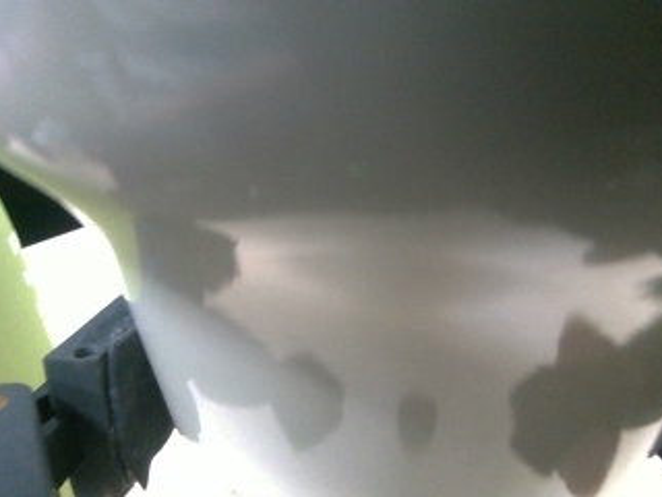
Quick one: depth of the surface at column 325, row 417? about 2.4 inches
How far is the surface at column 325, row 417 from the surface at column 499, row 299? about 1.1 inches
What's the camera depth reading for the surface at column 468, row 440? about 2.3 inches
